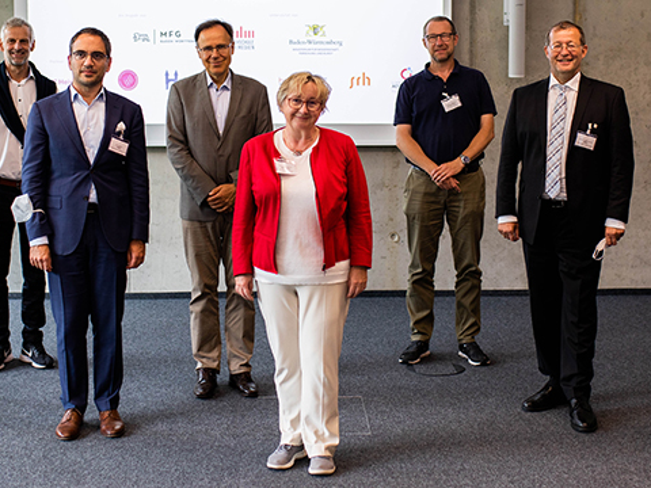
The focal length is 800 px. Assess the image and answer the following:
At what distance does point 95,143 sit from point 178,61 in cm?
283

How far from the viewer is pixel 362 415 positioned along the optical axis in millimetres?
3514

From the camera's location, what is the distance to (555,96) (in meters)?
3.37

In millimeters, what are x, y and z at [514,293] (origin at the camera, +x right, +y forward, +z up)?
(1488, 6320, -389)

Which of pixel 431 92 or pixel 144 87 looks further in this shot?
pixel 144 87

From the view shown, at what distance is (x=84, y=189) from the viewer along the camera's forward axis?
10.3 ft

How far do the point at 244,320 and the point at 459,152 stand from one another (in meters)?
1.48

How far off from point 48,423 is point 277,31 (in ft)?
11.4

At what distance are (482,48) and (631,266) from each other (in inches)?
82.3

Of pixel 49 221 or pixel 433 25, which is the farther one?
pixel 433 25

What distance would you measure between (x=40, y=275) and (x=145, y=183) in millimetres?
1426

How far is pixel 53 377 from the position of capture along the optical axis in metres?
4.09

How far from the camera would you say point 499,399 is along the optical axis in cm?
374

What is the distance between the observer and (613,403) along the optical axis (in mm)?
3674

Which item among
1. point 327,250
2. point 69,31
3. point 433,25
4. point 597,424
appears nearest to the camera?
point 327,250

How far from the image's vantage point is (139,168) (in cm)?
332

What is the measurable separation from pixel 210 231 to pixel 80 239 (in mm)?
773

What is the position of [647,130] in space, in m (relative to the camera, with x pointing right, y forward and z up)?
(2.51, 6.26, 0.88)

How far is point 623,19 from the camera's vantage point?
6.14m

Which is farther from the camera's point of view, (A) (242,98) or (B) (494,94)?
(B) (494,94)

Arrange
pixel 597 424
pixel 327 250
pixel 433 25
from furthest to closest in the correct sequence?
pixel 433 25, pixel 597 424, pixel 327 250

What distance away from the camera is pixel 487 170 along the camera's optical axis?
6.22m

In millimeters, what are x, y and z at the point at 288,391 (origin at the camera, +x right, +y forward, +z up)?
(-135, 2901, -533)
